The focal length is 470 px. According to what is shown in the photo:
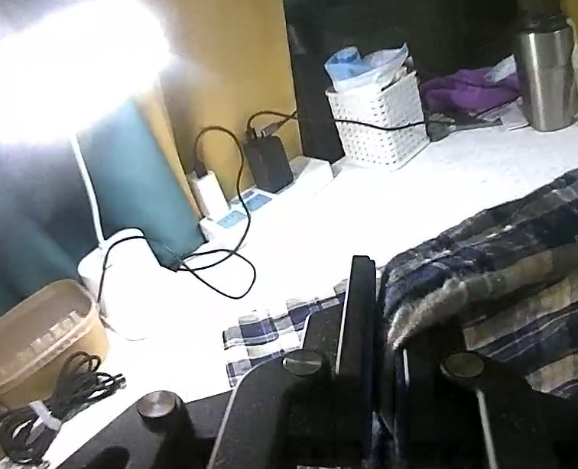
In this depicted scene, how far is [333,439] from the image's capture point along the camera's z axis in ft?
0.246

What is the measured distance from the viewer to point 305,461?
0.076 m

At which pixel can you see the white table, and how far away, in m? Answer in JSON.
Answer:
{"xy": [462, 166], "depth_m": 0.565}

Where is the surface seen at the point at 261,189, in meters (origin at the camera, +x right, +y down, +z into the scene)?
(-0.036, -0.058, 0.618)

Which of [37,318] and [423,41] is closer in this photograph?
[37,318]

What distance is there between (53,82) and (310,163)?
380 millimetres

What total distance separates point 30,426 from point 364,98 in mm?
536

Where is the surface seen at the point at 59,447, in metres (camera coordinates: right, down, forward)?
(-0.226, 0.209, 0.377)

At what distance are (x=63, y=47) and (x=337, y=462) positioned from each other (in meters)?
0.371

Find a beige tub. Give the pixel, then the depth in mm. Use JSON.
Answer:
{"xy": [34, 334], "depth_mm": 442}

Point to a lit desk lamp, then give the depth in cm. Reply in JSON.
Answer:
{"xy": [65, 71], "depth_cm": 33.8}

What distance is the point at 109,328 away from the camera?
50.4cm

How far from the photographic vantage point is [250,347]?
0.435 m

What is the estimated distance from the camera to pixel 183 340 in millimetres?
469

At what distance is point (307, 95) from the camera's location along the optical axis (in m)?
0.616

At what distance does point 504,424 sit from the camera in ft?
0.211

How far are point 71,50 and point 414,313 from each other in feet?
1.164

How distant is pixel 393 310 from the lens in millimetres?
102

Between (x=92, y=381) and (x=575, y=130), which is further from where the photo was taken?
(x=575, y=130)
